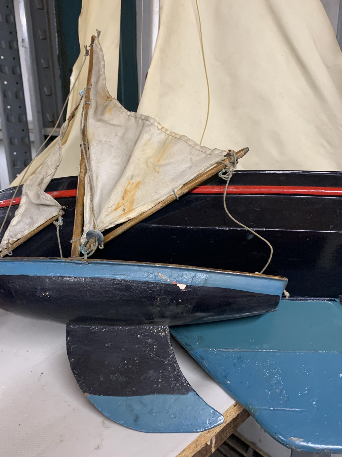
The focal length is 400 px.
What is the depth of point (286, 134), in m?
0.572
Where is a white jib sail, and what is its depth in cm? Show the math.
Location: (133, 157)
Opposite edges: (95, 41), (151, 207)
Apparent size = √((151 - 95)² + (207 - 41)²) = 175 px
Actual size ≈ 19.2 cm
Distance from the camera = focal length · actual size / apparent size = 400 · 19.2 / 175 = 43.9 cm
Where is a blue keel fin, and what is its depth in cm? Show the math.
Location: (136, 378)
Opposite edges: (67, 330), (211, 428)
Apparent size = √((211 - 67)² + (428 - 330)²) = 174 px
Actual size ≈ 14.8 cm
Distance from the camera = focal length · actual size / apparent size = 400 · 14.8 / 174 = 34.0 cm
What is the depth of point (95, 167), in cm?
43.7
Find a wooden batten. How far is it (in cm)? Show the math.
Location: (81, 168)
Opposite edges: (76, 256), (94, 35)
Apparent size = √((94 - 76)² + (256 - 35)²) = 222 px
Actual size ≈ 23.6 cm
Distance from the camera = focal length · actual size / apparent size = 400 · 23.6 / 222 = 42.5 cm
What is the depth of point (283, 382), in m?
0.330
